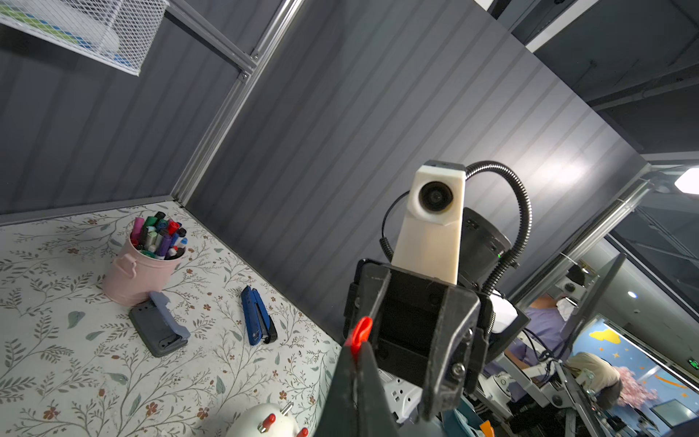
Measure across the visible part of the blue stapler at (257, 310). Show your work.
Physical span ≈ 13.6 cm
Edge pixels: (253, 288), (264, 342)
Span in the image = √((264 − 253)² + (342 − 288)²) = 55 px
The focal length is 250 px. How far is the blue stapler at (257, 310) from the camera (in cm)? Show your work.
Distance = focal length × physical span ÷ span in the image = 250 × 13.6 ÷ 55 = 61.8 cm
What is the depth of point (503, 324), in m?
0.425
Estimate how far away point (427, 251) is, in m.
0.179
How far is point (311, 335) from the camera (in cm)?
72.6
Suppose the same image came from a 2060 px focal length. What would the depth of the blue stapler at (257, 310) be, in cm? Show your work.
Distance = focal length × physical span ÷ span in the image = 2060 × 13.6 ÷ 55 = 509.4 cm
